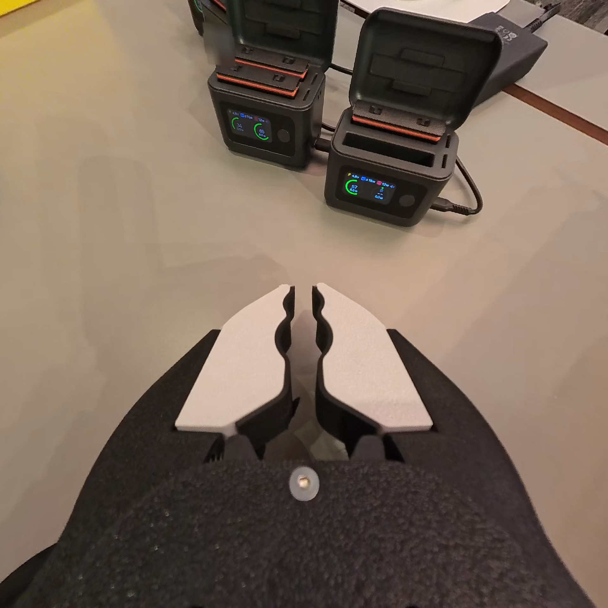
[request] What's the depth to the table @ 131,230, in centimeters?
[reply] Approximately 19.0 centimeters.
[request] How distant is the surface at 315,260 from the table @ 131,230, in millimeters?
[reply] My estimate is 138 millimeters.
